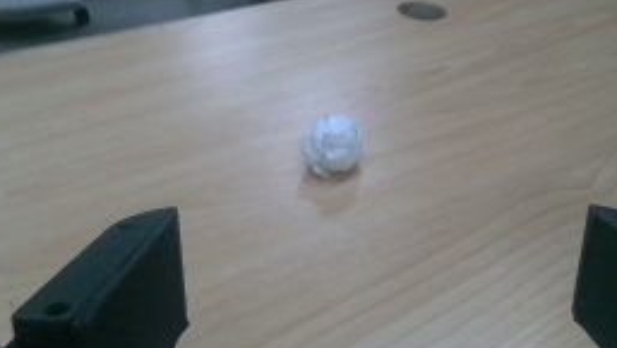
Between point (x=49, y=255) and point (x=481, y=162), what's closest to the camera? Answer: Point (x=49, y=255).
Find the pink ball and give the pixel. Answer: Not in view.
